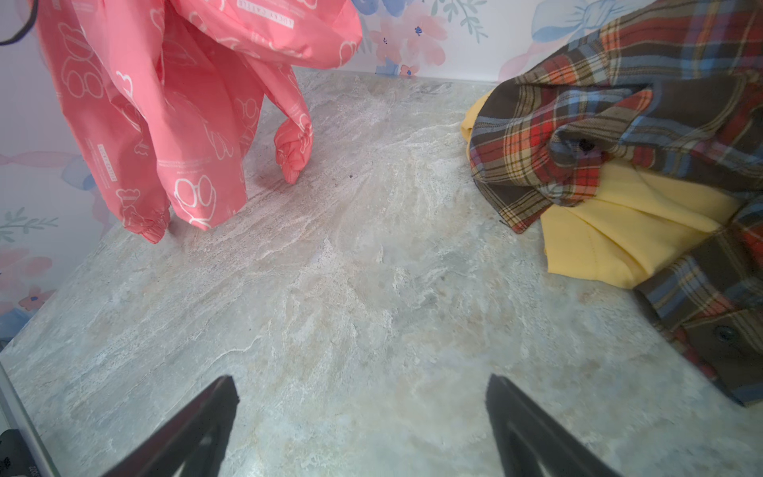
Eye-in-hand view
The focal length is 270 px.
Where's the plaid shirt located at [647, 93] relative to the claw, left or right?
right
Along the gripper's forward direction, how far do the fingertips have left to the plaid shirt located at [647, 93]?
Around 6.4 inches to go.
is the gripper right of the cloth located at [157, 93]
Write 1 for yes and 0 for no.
1
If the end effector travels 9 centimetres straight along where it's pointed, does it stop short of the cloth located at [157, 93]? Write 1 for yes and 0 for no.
1
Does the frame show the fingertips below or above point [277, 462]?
The fingertips appear above point [277, 462] in the frame.
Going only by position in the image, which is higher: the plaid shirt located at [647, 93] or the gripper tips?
The plaid shirt located at [647, 93] is higher in the image.
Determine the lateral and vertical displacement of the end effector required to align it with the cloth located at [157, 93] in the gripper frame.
Move 6.0 inches to the left and 3.5 inches up.
